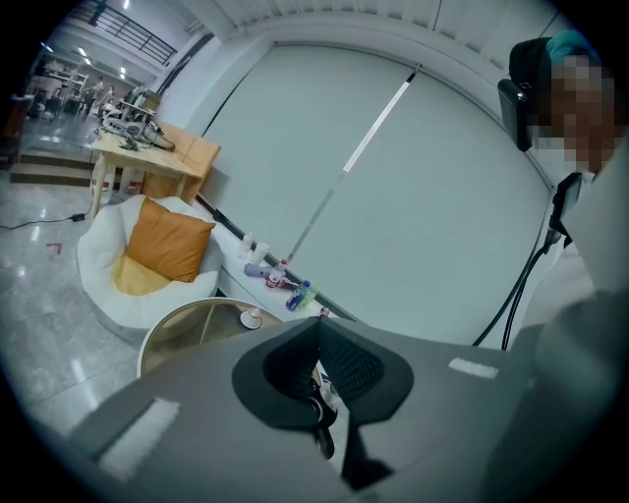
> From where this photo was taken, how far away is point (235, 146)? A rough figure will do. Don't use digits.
Forty-four inches
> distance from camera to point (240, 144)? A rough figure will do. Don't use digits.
Forty-three inches
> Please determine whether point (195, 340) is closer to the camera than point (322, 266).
Yes
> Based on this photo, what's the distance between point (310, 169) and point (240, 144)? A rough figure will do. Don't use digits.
Thirty inches
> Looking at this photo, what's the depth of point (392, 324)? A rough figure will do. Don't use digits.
Thirty-six inches
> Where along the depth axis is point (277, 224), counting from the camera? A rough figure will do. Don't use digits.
Forty-one inches
